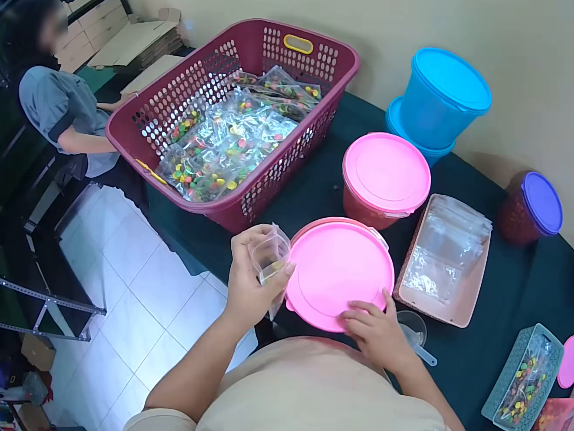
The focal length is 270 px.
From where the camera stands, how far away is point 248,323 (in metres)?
0.328

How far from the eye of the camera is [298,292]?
468 millimetres

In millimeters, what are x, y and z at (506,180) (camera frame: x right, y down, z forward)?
(820, -142, 739)

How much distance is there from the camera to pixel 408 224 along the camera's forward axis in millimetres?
745

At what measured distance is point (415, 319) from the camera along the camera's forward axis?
572 mm

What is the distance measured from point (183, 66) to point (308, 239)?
57.4 cm

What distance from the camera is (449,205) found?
2.080 ft

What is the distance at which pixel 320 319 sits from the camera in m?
0.449

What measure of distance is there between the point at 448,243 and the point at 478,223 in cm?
11.5

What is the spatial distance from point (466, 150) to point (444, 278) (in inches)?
20.28

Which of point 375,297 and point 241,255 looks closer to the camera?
point 241,255

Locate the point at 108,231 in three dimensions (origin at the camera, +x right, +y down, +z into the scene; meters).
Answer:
(-1.362, 0.108, 1.694)

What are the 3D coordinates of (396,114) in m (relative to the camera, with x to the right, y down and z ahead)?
(0.291, -0.275, 0.637)

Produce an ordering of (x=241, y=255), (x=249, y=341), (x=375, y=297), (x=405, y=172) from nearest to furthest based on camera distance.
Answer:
(x=241, y=255) < (x=375, y=297) < (x=405, y=172) < (x=249, y=341)

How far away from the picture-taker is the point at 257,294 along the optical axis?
320 millimetres

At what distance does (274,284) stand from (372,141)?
0.435 meters

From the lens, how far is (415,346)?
52.5cm

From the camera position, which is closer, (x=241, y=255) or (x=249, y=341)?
(x=241, y=255)

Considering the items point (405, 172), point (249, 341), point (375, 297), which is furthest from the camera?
point (249, 341)

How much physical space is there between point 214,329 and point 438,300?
59.3 centimetres

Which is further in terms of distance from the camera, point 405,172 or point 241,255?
point 405,172

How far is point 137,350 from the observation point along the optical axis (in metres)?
1.297

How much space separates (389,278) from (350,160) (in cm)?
27.7
